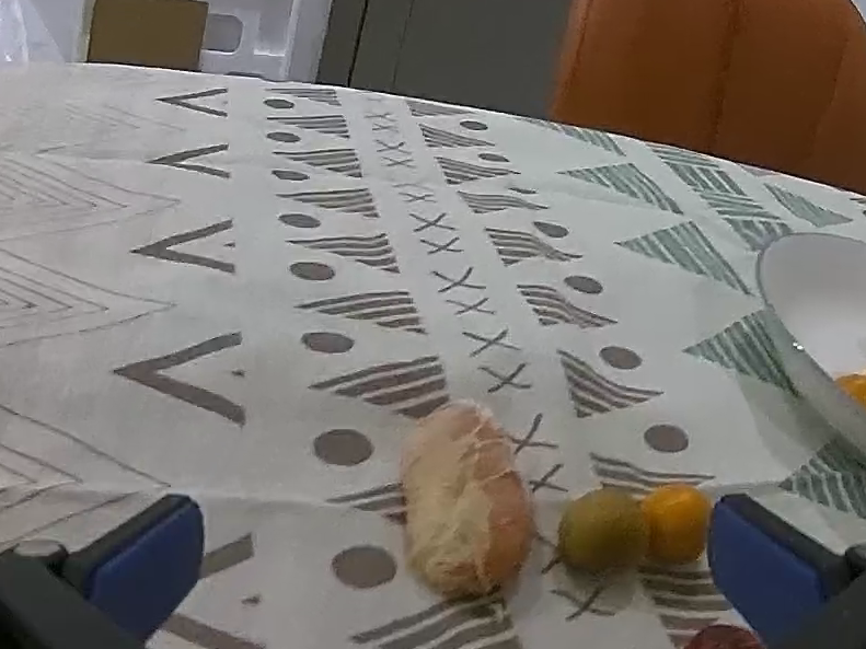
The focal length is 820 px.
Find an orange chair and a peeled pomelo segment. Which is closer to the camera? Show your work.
Orange chair: at (727, 62), depth ≈ 84.0 cm
Peeled pomelo segment: at (466, 513), depth ≈ 22.7 cm
Comparison: 22.7 < 84.0
Answer: peeled pomelo segment
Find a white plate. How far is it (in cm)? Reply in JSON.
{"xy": [820, 292], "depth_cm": 39.6}
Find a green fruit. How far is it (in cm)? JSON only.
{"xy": [601, 530], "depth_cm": 23.0}
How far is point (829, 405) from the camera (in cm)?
30.1
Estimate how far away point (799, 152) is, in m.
0.88
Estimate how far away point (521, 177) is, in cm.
46.3
